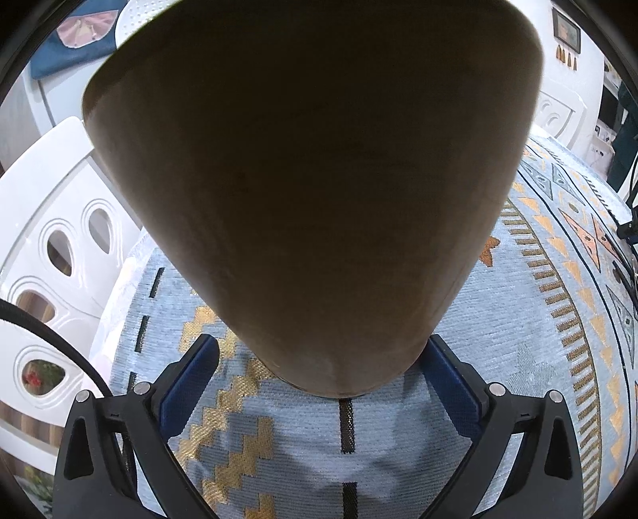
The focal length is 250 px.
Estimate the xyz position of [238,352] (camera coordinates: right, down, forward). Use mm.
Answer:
(-50, 53, 147)

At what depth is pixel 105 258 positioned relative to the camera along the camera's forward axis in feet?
0.698

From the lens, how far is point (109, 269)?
0.218 meters

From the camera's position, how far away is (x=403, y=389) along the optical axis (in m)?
0.121

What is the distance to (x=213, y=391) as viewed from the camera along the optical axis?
0.131m

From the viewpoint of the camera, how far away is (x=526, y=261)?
166 millimetres

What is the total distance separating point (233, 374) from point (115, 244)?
0.236 metres

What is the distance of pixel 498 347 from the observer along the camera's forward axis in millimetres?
126

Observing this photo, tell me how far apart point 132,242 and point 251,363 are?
24.6 centimetres

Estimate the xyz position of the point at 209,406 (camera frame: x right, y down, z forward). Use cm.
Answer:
(-6.5, 8.3, 12.5)

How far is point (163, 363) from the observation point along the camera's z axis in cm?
14.3

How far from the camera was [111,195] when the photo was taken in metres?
0.219

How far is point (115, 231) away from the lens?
0.228 meters

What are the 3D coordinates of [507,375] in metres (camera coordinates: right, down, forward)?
(0.123, 0.068, 0.113)
